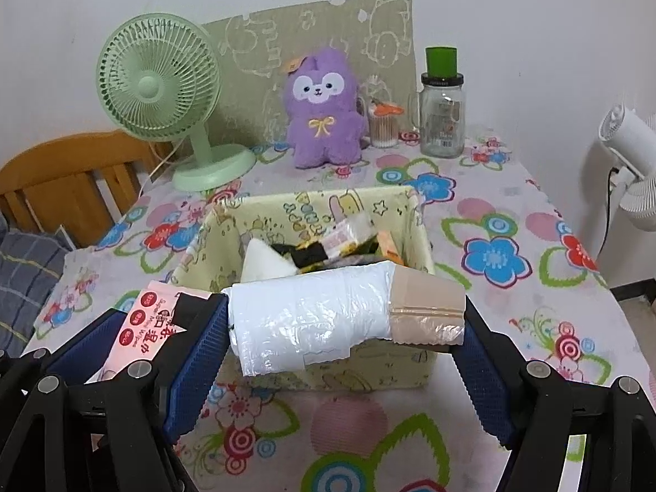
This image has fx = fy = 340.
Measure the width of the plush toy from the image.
12.4cm, roughly.
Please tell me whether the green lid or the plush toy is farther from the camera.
The plush toy sits farther back.
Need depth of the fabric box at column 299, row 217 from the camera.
Looks like 32.8cm.
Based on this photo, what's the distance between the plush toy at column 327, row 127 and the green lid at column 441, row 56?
Roughly 22.1cm in a straight line.
